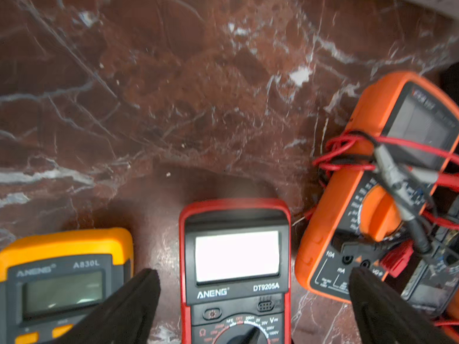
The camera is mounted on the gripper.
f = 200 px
[request] Is the orange multimeter at (x=403, y=108) left or right of the robot hand?
[reply] right
[request] Left or right: which way must the jaws travel to line up with the red multimeter at (x=234, y=232)?
[reply] left
[request] How far from the camera would you say the orange multimeter at (x=403, y=108) is (centimeters)? Number only.
[reply] 14.1
[request] Would the gripper still be short of the red multimeter at (x=234, y=232) after advancing 2.3 centimeters in the direction it points? True or false?
[reply] true
